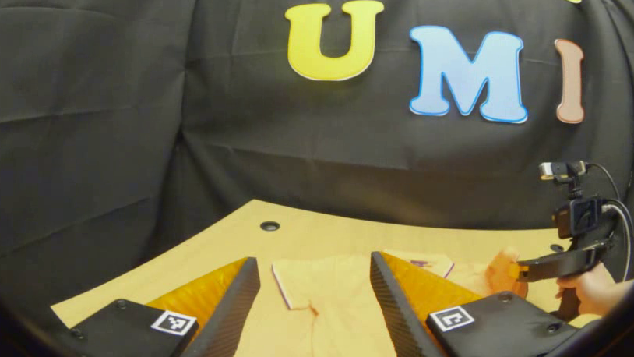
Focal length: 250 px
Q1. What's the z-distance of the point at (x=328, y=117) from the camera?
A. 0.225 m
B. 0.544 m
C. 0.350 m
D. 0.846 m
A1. B

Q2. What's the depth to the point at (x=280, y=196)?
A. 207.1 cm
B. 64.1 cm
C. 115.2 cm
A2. B

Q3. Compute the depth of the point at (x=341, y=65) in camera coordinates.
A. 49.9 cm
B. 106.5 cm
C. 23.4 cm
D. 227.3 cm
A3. A

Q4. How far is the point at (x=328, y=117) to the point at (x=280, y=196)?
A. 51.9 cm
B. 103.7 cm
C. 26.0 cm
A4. C

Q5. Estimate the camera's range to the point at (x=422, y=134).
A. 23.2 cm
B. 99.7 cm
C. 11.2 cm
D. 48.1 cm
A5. D

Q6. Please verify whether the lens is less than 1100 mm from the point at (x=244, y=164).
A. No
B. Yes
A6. B

